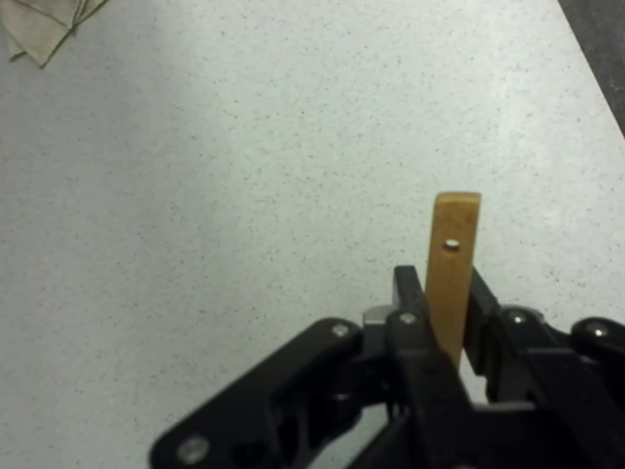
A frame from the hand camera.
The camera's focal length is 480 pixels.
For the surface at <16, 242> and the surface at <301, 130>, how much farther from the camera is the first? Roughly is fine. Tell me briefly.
Estimated 0.05 meters.
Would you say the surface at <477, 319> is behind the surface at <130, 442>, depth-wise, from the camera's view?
no
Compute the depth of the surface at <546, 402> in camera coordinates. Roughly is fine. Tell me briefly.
The depth is 0.09 meters.
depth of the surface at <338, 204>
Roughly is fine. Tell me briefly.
Close to 0.32 meters.
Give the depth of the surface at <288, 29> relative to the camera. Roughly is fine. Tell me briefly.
About 0.35 meters from the camera.
